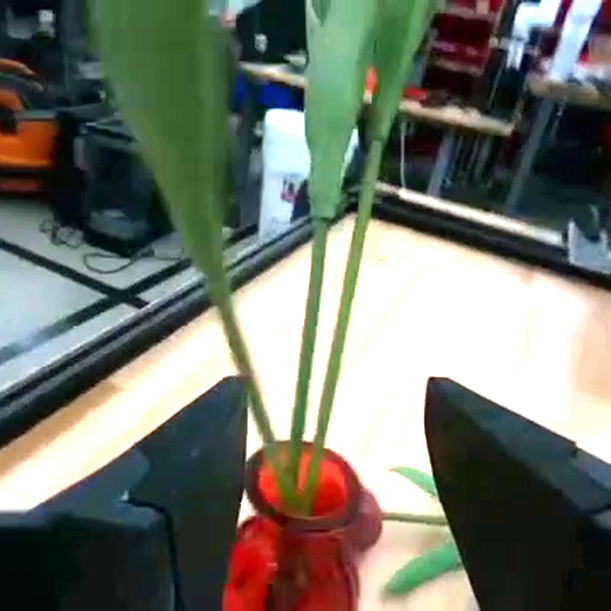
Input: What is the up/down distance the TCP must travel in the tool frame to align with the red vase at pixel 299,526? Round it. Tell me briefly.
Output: Target offset 0.07 metres down.
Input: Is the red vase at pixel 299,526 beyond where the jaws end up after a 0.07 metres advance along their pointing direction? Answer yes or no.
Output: No
